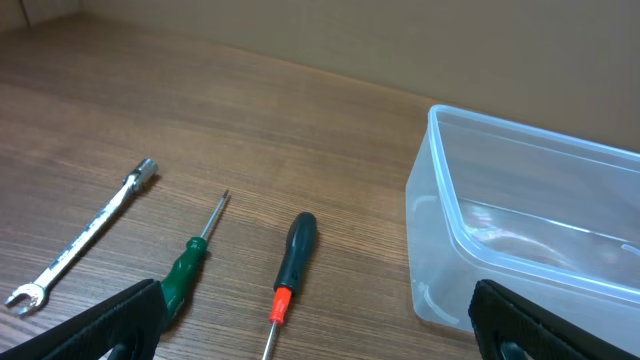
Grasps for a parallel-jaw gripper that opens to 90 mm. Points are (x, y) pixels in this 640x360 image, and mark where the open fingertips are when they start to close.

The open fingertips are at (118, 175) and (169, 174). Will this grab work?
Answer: Yes

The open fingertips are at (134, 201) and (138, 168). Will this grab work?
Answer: No

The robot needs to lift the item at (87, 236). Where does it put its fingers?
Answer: [[103, 195], [136, 205]]

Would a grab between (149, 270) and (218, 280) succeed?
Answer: Yes

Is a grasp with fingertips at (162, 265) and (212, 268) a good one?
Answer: Yes

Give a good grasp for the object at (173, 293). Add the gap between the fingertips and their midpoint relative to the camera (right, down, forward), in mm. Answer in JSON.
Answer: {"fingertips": [[157, 270], [210, 280]], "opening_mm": 38, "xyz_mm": [-99, 68, 234]}

